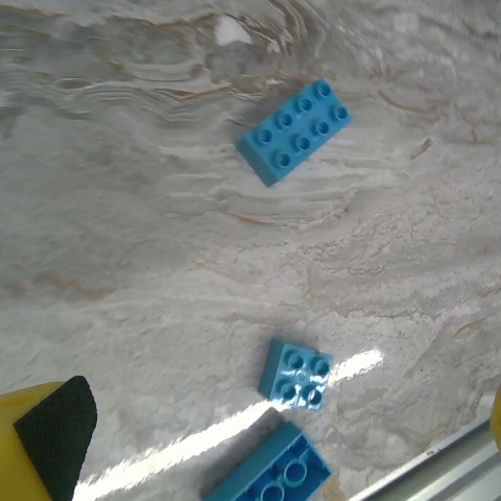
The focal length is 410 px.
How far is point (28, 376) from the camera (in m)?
0.192
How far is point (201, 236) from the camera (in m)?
0.227
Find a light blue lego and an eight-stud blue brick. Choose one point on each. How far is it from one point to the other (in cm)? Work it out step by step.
Light blue lego: pixel (296, 371), depth ~ 21.8 cm
Eight-stud blue brick: pixel (292, 133), depth ~ 23.0 cm
Offset across the image ~ 13.0 cm
Depth offset = 23.0 - 21.8 = 1.2 cm
Total distance = sqrt(offset across the image**2 + depth offset**2) = sqrt(13.0**2 + 1.2**2) = 13.1 cm
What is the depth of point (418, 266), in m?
0.280
